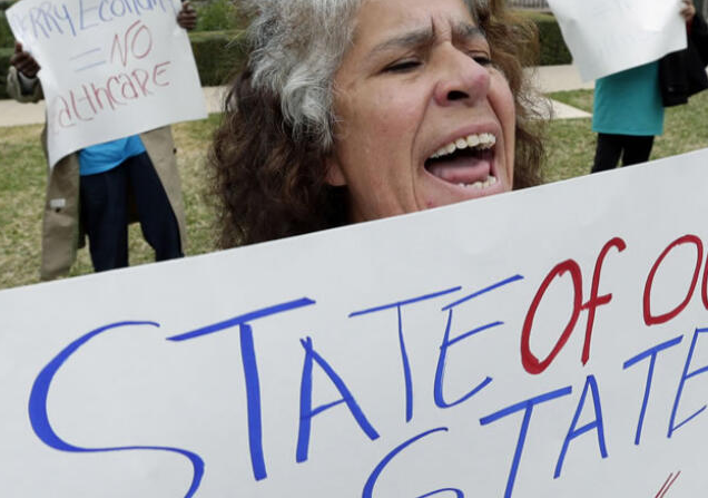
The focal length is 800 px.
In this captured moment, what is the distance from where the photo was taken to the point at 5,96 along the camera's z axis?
13633 mm

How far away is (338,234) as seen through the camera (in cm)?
83

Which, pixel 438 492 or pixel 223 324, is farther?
pixel 438 492

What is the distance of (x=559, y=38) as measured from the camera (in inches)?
642

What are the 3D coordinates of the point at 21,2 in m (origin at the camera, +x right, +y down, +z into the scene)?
(-1.35, -1.00, 3.21)

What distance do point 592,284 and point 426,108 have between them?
0.43m

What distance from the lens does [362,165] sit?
1.41 metres

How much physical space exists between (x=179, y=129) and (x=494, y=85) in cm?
960

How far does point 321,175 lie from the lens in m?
1.53

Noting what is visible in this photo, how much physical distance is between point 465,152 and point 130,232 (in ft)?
16.1

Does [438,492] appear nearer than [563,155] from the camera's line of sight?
Yes

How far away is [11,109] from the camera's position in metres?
12.4

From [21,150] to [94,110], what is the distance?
6.27m

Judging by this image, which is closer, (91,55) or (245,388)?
(245,388)

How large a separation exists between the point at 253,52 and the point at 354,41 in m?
0.32

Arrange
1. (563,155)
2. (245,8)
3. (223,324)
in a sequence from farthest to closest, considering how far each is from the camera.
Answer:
(563,155) → (245,8) → (223,324)

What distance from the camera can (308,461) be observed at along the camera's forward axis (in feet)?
2.69

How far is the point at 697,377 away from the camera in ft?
3.92

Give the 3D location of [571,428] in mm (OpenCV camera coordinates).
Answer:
(276, 231, 1040)

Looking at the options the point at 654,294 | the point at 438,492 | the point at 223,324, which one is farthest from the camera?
the point at 654,294

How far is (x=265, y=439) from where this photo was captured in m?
0.79

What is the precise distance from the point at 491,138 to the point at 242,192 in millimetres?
559

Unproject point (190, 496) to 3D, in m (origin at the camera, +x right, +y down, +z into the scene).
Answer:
(-0.16, 0.24, 0.75)
